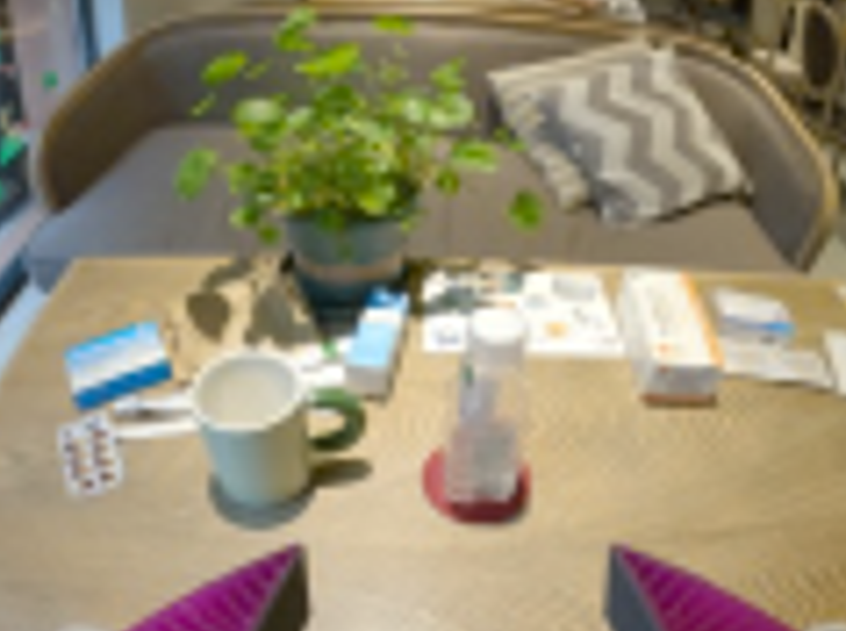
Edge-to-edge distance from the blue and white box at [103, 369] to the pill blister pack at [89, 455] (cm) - 1.6 cm
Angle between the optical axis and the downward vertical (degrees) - 52 deg
